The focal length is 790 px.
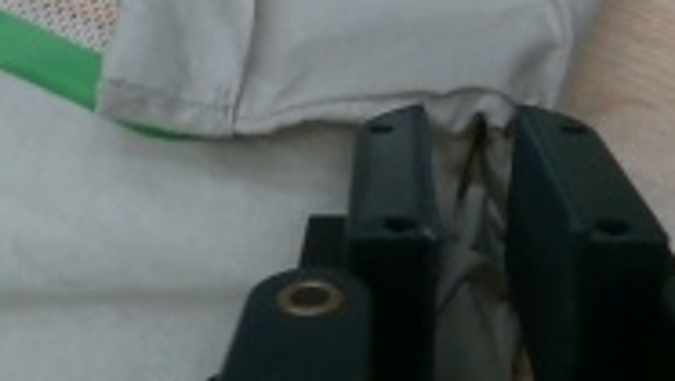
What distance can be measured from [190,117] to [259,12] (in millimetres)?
23

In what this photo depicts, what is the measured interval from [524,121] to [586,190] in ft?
0.054

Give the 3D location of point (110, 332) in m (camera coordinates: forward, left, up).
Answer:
(0.096, 0.026, -0.016)

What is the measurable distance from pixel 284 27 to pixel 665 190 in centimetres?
6.2

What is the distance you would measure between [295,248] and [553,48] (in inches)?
1.79

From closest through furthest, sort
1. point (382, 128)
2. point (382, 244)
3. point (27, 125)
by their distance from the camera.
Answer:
point (382, 244) → point (382, 128) → point (27, 125)

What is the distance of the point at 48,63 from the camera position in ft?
0.420

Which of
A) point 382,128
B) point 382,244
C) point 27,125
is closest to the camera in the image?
point 382,244

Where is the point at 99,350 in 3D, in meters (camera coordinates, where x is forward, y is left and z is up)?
(0.095, 0.027, -0.018)

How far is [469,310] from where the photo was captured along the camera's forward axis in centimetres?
9.3

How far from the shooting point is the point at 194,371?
0.093 metres

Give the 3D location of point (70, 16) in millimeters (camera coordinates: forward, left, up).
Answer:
(131, 44, 29)

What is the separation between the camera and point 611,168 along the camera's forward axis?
8.2 cm

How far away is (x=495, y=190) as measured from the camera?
101mm

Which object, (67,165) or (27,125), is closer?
(67,165)

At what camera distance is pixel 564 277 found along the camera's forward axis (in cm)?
7.6

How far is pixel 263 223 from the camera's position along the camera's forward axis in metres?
0.100

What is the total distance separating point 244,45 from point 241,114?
12 mm

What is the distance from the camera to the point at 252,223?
3.92 inches

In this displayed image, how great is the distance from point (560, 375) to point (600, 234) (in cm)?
1.6

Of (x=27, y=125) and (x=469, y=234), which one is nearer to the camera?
(x=469, y=234)

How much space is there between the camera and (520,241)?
0.296ft

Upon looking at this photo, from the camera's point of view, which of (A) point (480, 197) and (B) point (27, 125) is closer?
(A) point (480, 197)
